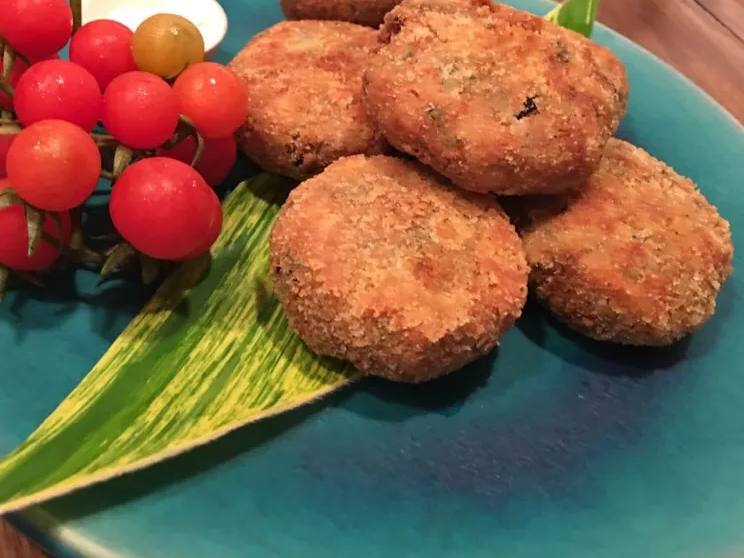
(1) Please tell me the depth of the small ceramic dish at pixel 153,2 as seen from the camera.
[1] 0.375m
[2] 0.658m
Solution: 1
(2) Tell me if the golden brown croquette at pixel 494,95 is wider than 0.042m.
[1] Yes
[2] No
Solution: 1
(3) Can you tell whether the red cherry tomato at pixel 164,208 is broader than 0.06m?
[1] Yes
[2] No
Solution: 2
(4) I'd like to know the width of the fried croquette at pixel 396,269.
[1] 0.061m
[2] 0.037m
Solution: 1
